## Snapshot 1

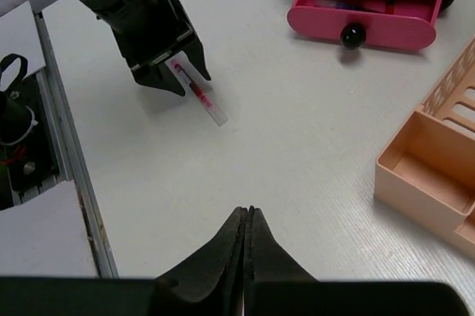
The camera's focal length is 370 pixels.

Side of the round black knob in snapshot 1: right.
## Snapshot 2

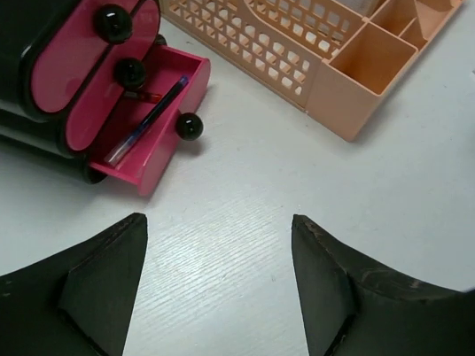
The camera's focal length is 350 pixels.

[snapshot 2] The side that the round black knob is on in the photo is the left.
